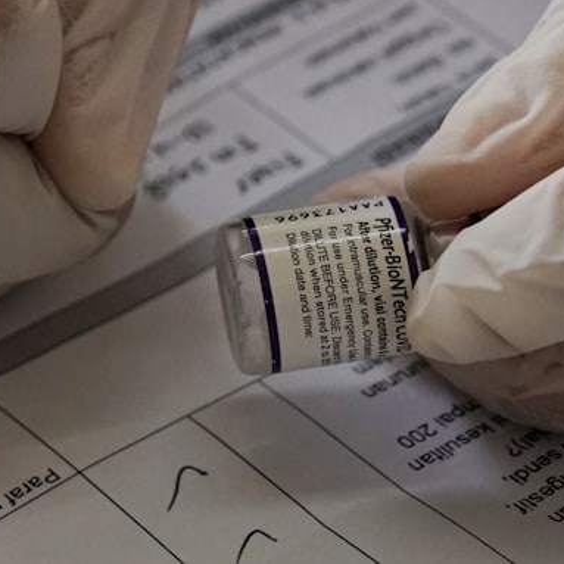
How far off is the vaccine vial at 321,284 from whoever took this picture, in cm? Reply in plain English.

Along the camera's viewing axis, the vaccine vial at 321,284 is 28.2 cm out.

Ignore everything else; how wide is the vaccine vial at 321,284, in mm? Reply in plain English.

Side to side, the width of the vaccine vial at 321,284 is about 17 mm.

